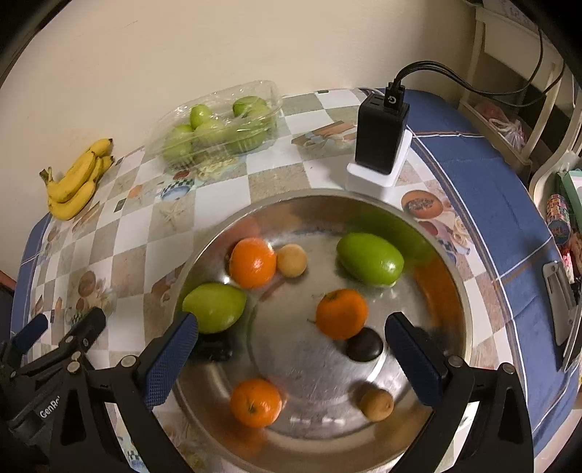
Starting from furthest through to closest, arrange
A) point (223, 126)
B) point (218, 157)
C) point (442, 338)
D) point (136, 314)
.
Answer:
point (218, 157), point (223, 126), point (136, 314), point (442, 338)

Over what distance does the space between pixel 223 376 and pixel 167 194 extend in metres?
0.23

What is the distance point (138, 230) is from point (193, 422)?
0.750 feet

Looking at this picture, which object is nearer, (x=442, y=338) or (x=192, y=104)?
(x=442, y=338)

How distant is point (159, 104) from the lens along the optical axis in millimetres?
290

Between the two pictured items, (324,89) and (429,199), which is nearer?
(429,199)

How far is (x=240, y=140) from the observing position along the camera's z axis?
0.796ft

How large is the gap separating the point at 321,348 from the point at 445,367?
0.11 m

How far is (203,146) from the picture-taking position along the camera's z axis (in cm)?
24.1

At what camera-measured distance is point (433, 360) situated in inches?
2.45

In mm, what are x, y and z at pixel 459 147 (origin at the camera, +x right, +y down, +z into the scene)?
(257, -156, 240)

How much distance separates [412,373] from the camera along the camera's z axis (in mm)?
71

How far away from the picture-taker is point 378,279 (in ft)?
0.50

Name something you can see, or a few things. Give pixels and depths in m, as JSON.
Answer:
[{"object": "steel bowl", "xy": [433, 273], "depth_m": 0.151}]

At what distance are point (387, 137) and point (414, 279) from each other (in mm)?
120

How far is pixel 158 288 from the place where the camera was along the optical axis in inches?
7.80

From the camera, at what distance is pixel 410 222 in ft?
0.53

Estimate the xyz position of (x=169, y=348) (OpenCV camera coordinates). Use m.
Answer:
(-0.048, 0.039, 0.074)
